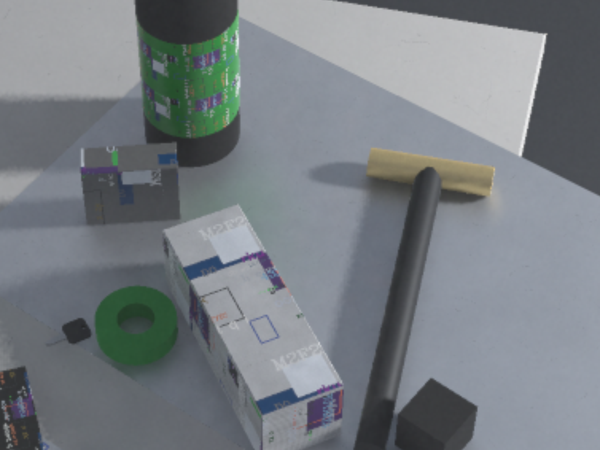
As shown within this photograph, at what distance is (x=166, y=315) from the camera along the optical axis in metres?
1.463

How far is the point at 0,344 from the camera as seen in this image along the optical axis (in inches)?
57.68

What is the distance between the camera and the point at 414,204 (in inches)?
60.59

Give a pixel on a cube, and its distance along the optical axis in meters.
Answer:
(435, 425), 1.368 meters

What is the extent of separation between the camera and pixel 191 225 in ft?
4.784

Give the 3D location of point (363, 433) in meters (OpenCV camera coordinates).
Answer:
(0.050, 0.164, 1.387)

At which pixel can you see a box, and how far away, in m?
(129, 183), 1.511 m

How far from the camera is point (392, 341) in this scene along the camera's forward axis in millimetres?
1442

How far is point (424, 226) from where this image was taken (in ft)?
4.995

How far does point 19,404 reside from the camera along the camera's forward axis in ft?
4.593

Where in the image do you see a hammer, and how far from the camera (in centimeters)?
(406, 277), 148.5 centimeters

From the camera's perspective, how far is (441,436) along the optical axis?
1362 millimetres

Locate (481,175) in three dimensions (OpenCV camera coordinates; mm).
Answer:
(158, -43, 1559)
